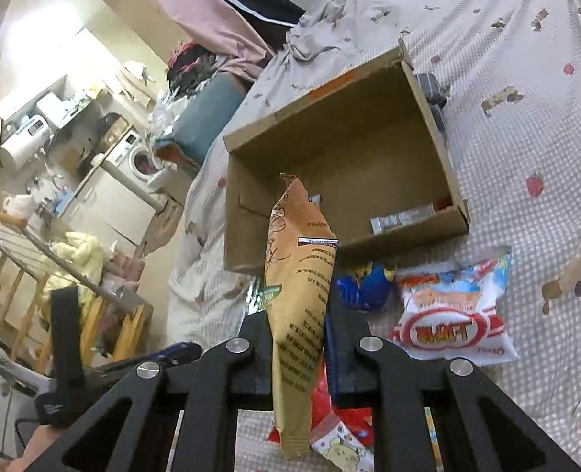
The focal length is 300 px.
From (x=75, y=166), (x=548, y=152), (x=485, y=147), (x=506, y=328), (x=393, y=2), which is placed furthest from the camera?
(x=75, y=166)

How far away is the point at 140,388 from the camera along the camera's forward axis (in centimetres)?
6.1

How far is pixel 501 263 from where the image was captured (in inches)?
7.66

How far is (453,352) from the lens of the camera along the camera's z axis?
0.180 metres

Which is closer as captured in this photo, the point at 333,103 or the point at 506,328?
the point at 506,328

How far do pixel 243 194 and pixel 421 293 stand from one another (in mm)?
292

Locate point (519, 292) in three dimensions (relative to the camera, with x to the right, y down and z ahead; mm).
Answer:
(198, 54, 197)

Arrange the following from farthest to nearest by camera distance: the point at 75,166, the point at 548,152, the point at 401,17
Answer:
the point at 75,166, the point at 401,17, the point at 548,152

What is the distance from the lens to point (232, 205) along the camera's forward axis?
1.329 ft

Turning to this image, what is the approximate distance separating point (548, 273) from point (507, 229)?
0.219 ft

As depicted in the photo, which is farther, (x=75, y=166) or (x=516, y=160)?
(x=75, y=166)

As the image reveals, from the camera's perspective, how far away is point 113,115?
2.599m

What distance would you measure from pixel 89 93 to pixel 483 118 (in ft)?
11.440

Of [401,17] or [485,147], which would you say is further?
[401,17]

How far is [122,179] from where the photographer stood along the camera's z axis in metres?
2.515

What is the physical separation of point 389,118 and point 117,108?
10.655 feet

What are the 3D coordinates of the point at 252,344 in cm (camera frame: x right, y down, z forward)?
(-1.1, 3.2, 8.1)

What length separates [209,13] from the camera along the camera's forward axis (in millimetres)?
1023

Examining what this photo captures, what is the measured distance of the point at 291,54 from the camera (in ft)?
3.363

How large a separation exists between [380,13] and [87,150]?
121.46 inches

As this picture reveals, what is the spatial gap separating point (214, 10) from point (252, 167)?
3.722 ft

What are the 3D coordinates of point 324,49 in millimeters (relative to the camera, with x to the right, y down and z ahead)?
(108, -615, 830)

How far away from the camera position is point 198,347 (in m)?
0.286
